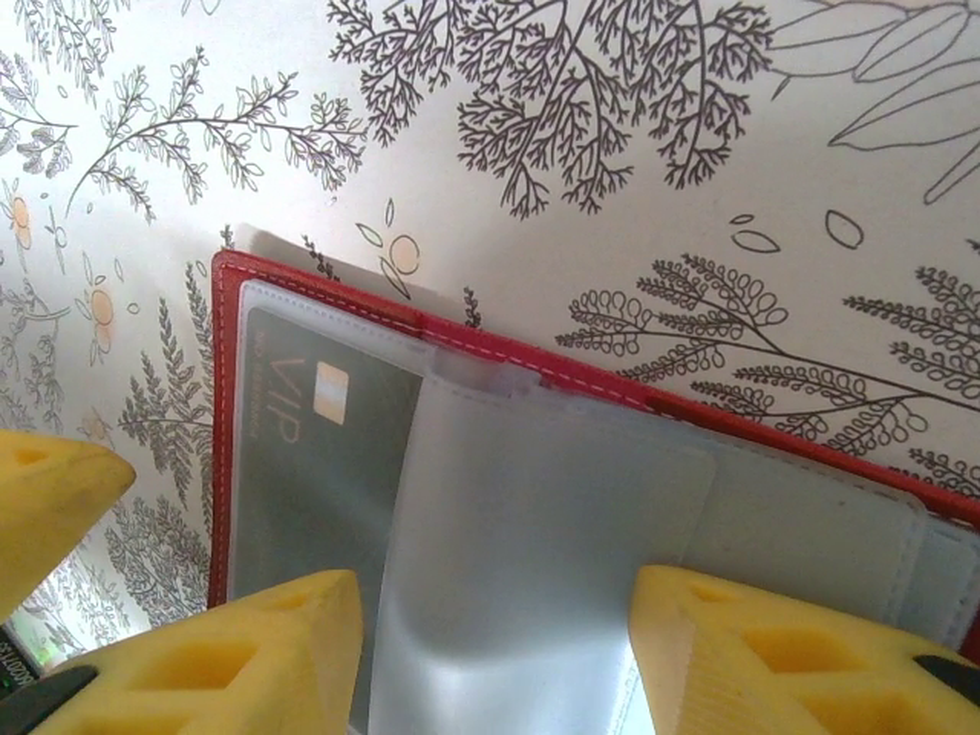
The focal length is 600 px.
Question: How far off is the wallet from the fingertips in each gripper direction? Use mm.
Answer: left: 1mm; up: 17mm; forward: 6mm

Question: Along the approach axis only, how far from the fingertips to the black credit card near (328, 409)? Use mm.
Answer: 34mm

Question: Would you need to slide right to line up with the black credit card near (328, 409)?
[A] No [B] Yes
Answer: [A] No

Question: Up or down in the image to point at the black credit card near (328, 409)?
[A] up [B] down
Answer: [A] up

